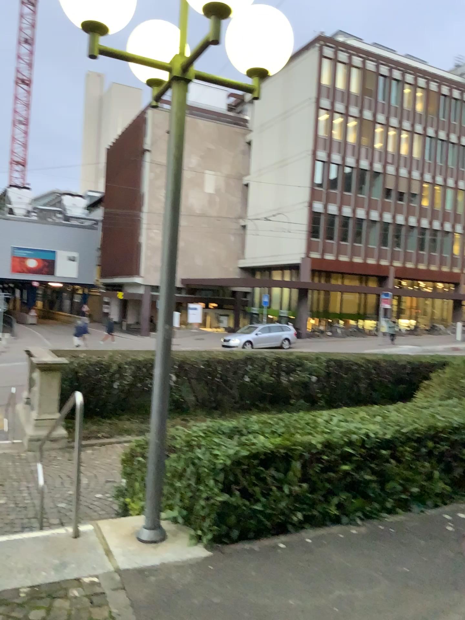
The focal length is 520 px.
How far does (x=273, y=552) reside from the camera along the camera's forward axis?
3494mm

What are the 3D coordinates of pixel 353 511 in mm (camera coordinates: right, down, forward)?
(966, 1646, 4082)

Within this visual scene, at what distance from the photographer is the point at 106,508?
3.97 metres

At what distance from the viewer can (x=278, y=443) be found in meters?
3.96

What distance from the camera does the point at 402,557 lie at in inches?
141

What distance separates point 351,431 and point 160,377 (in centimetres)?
182

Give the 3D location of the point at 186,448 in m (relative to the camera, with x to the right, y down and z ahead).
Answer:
(-0.37, 1.18, 4.21)

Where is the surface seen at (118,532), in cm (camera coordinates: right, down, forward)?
(-79, 160, 358)

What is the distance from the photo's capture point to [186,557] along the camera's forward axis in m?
3.34

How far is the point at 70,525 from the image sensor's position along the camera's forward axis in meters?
3.65

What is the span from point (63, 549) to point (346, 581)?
1.80 m

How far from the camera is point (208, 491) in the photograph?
12.2 ft

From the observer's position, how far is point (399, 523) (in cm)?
412

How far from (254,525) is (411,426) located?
1766 millimetres

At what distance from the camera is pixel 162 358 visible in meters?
3.50

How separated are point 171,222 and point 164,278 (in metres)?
0.40
